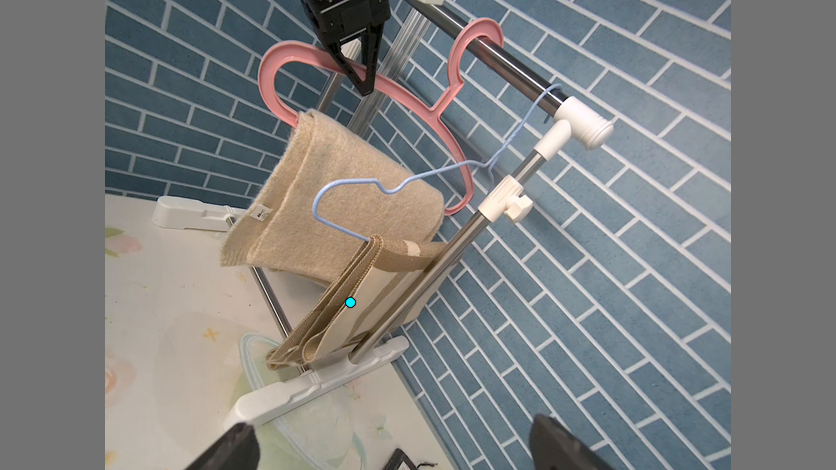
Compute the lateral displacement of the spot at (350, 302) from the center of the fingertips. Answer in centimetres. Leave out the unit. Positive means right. -4.3
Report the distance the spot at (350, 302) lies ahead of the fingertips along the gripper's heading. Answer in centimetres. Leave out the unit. 21.6
